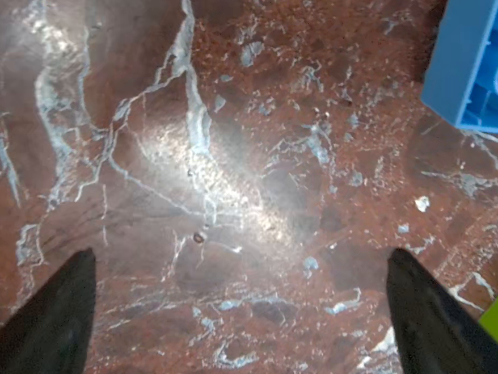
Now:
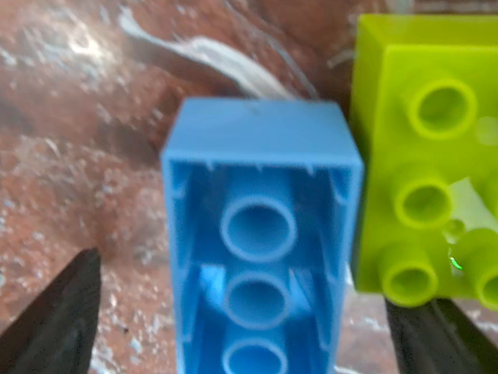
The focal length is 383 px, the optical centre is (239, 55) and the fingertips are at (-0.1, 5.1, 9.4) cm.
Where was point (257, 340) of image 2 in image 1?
out of view
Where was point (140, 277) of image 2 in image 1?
[378, 49]
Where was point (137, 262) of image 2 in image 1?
[380, 33]
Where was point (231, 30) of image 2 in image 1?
out of view
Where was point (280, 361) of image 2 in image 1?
out of view
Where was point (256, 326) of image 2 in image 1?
out of view
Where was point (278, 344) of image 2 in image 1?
out of view
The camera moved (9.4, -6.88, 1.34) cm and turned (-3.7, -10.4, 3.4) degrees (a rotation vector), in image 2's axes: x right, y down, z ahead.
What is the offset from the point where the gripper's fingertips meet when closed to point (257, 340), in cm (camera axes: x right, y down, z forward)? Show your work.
In image 1: out of view, so can't triangulate
Estimated depth ≈ 7.8 cm
Right of the camera ≈ 0.4 cm
Down from the camera ≈ 5.4 cm
From the fingertips = (right, down, depth) - fingertips = (0.4, 5.4, 7.8) - (-0.1, 5.1, 9.4) = (0.5, 0.3, -1.6) cm
Is that point where the fingertips would close? yes
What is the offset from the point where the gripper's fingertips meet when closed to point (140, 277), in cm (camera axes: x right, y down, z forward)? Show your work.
In image 1: (378, 49)
Lens distortion: small
With the camera's turn undone = (378, 49) rotated by (3.7, 10.4, -3.4) degrees = (463, 11)
Shift in x = 463 - 140 = 323 px
Pixels from centre = 463 - 239 = 224 px
Depth = (focal length × move right - pixels from centre × move ahead) / shift = (383 × 9.4 - 224 × 1.34) / 323 = (3600.2 - 300.16) / 323 = 3300.04 / 323 = 10.2 cm
Right of the camera ≈ -2.6 cm
Down from the camera ≈ 5.5 cm
From the fingertips = (right, down, depth) - fingertips = (-2.6, 5.5, 10.2) - (-0.1, 5.1, 9.4) = (-2.5, 0.4, 0.8) cm
Is that point where the fingertips would close? maybe
